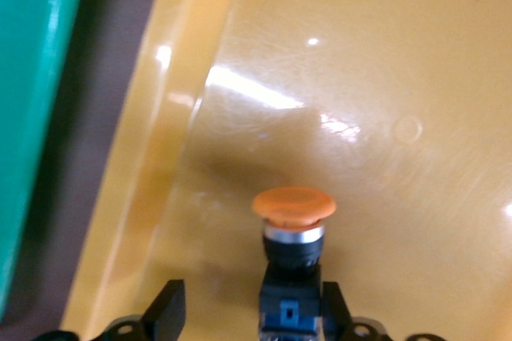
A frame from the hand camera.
pre-approach fingertip alignment for the yellow-orange button @ x=293, y=252 (meters): right by 0.018, up by 0.026
TCP correction for the yellow tray @ x=413, y=98 (meters): right by 0.081, up by 0.098
the yellow-orange button @ x=293, y=252 distance to camera (meters): 0.151
the yellow tray @ x=413, y=98 depth from viewpoint (meters): 0.172
